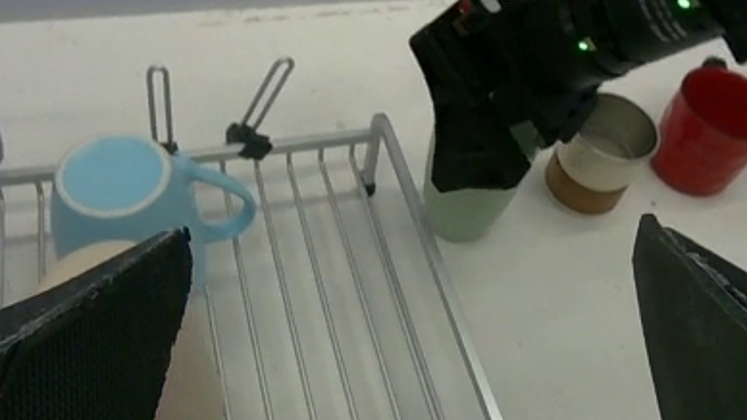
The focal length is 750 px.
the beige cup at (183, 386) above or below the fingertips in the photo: below
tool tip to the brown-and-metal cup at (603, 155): 44.5 cm
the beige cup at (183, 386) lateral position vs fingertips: 11.6 cm to the left
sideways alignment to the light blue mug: 15.5 cm to the left
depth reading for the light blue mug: 38.5 cm
